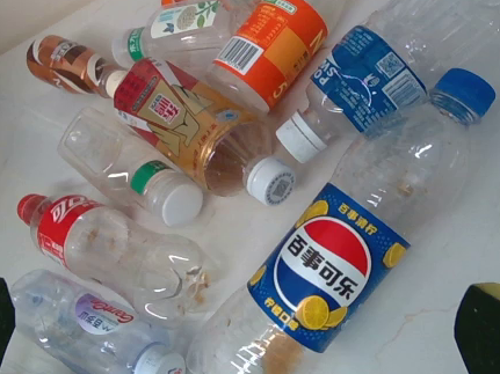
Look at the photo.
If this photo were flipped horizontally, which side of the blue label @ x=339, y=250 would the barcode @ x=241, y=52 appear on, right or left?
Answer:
Right.
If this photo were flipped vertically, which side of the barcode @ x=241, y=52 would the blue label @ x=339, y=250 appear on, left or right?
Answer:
Right.
